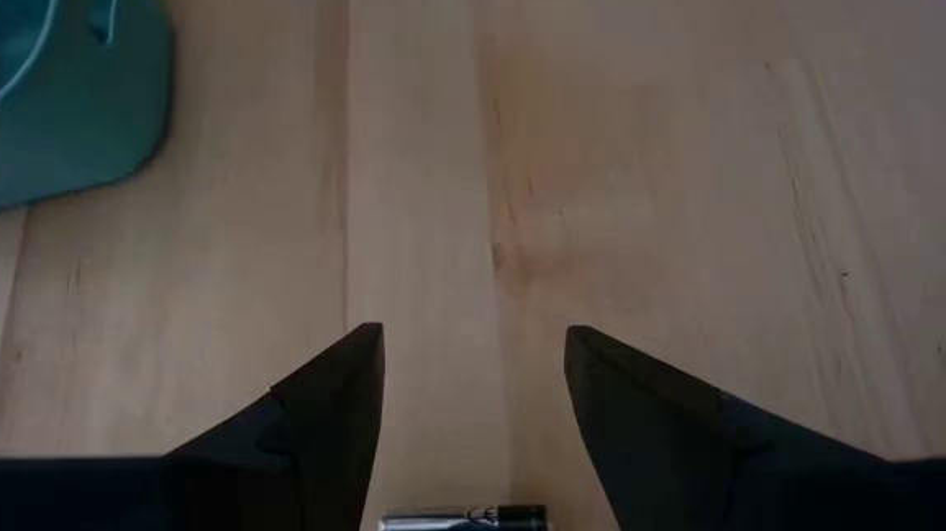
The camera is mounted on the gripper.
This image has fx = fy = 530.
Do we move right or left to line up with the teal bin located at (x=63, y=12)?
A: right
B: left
B
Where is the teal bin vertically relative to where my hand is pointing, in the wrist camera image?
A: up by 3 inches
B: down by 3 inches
A
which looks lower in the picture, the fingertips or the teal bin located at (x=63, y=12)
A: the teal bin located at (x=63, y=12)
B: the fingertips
B
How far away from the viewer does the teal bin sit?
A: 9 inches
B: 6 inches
B
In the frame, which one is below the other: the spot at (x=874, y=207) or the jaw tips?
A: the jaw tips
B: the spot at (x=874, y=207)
A
